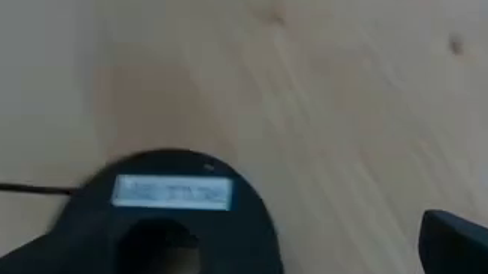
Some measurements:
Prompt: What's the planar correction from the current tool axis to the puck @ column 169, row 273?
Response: 1.0 in to the left, 1.4 in down

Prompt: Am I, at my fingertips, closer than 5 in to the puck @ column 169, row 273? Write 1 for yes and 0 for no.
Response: 1

